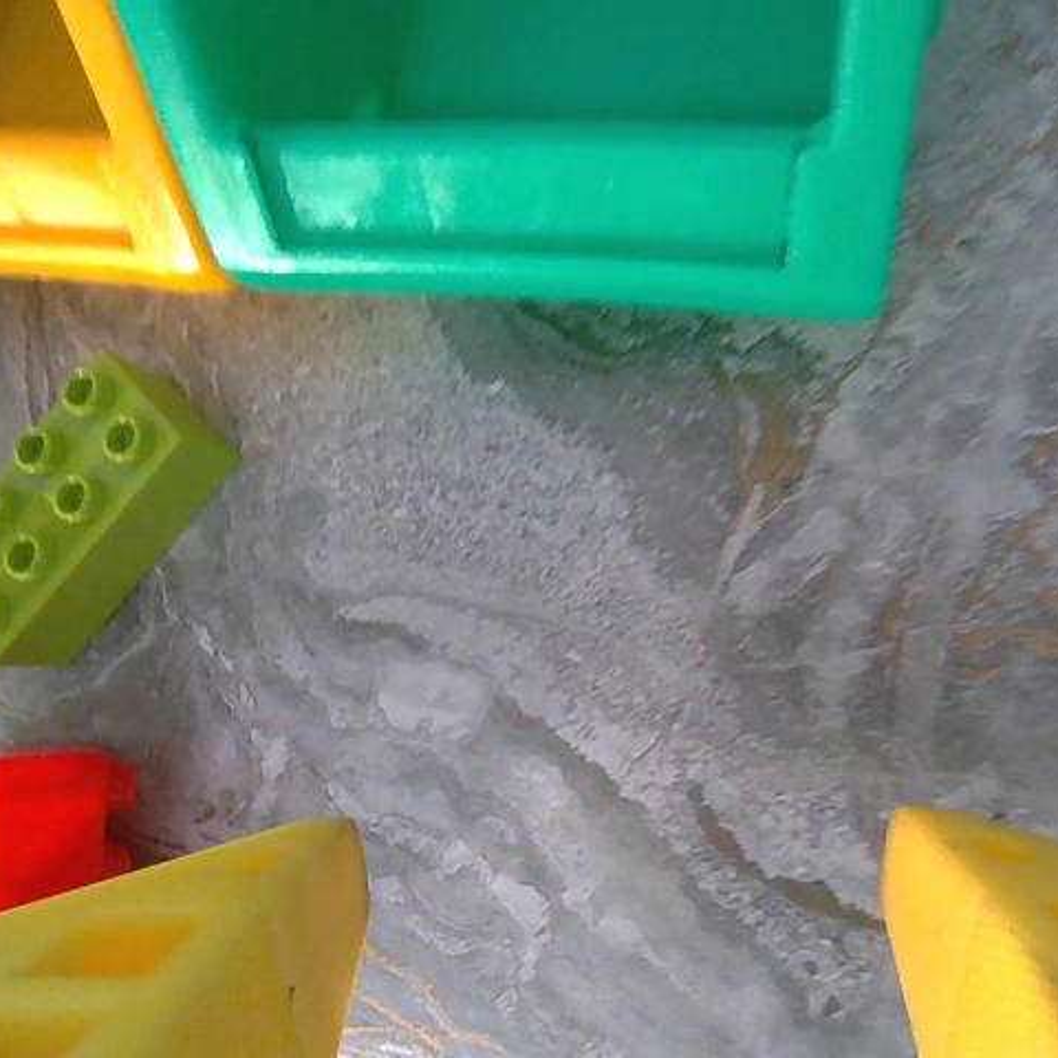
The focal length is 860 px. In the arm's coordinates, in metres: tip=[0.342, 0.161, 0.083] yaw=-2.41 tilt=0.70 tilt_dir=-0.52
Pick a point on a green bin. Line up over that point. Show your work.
Green bin: pixel (644, 153)
Where the gripper would land: (716, 801)
Offset right in the picture ≈ 0.001 m
Offset up in the picture ≈ 0.097 m
Picture right, in the arm's axes = (cos(yaw), sin(yaw)) = (cos(-2.41), sin(-2.41)) = (-0.744, -0.668)
Picture up, in the arm's axes = (-sin(yaw), cos(yaw)) = (0.668, -0.744)
Move = offset right · picture right + offset up · picture up = 0.001 · (-0.744, -0.668) + 0.097 · (0.668, -0.744) = (0.064, -0.073) m
Target = tip + move = (0.342, 0.161) + (0.064, -0.073) = (0.406, 0.088) m
Length of the move = √(0.064² + (-0.073)²) = 0.097 m
Lined up already (within 0.02 m)? 0.097 ≥ 0.02, so no
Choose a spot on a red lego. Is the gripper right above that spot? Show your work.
Red lego: pixel (42, 805)
Where the gripper would land: (716, 801)
Offset right in the picture ≈ -0.119 m
Offset up in the picture ≈ 0.001 m
Picture right, in the arm's axes = (cos(yaw), sin(yaw)) = (cos(-2.41), sin(-2.41)) = (-0.744, -0.668)
Picture up, in the arm's axes = (-sin(yaw), cos(yaw)) = (0.668, -0.744)
Move = offset right · picture right + offset up · picture up = -0.119 · (-0.744, -0.668) + 0.001 · (0.668, -0.744) = (0.089, 0.079) m
Target = tip + move = (0.342, 0.161) + (0.089, 0.079) = (0.431, 0.240) m
Length of the move = √(0.089² + 0.079²) = 0.119 m
Lined up (within 0.02 m)? 0.119 ≥ 0.02, so no
